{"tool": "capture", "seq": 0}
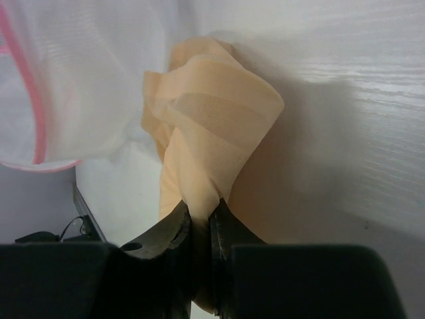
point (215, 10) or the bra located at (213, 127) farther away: Point (215, 10)
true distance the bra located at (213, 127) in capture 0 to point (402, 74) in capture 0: 7.8 centimetres
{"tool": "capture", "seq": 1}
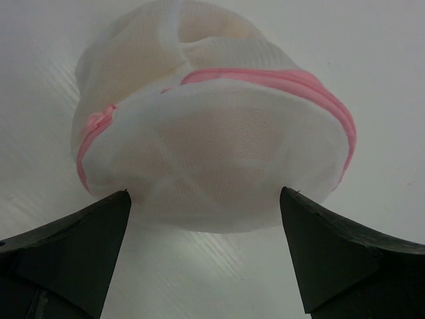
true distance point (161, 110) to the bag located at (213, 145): 2.9 centimetres
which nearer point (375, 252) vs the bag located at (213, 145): Point (375, 252)
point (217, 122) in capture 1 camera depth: 12.0 centimetres
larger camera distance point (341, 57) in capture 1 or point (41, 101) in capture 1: Point (341, 57) in capture 1
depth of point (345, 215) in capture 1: 28.6 centimetres
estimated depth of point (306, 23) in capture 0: 13.3 centimetres
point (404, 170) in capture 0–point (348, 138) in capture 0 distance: 2.6 centimetres
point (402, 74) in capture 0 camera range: 10.1 centimetres
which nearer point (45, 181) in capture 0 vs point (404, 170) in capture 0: Point (404, 170) in capture 0
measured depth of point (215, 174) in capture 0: 11.4 centimetres
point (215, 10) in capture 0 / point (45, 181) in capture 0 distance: 80.2 centimetres
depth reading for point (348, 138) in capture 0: 12.1 centimetres
